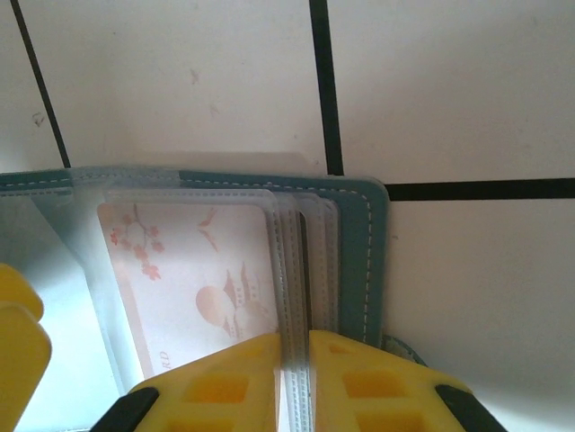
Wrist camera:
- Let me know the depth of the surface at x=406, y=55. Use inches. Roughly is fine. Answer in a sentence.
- From the viewpoint of this photo, the surface at x=406, y=55 is 3 in away.
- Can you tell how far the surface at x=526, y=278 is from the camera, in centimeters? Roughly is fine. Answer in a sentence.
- Seen from the camera, the surface at x=526, y=278 lies at a depth of 7 cm.
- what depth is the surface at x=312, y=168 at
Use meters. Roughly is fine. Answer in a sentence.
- The surface at x=312, y=168 sits 0.09 m from the camera.
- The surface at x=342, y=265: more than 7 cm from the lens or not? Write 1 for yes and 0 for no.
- 1
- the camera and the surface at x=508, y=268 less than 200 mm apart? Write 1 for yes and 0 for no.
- 1
